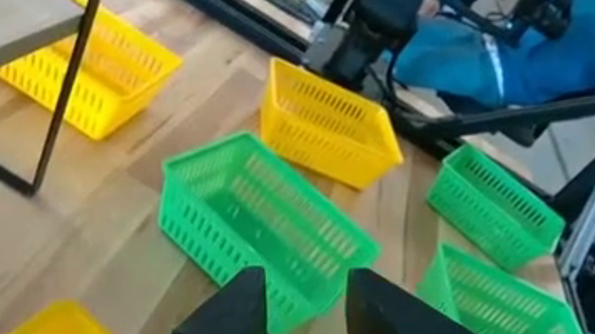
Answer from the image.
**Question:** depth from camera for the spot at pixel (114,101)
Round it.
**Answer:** Approx. 42 cm

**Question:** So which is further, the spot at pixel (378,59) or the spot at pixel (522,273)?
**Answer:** The spot at pixel (378,59)

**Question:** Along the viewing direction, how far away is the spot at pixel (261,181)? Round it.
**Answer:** Approx. 47 cm

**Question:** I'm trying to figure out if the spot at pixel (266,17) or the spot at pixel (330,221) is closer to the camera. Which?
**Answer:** The spot at pixel (330,221)

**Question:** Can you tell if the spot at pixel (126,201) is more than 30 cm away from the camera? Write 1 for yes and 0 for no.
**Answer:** 1

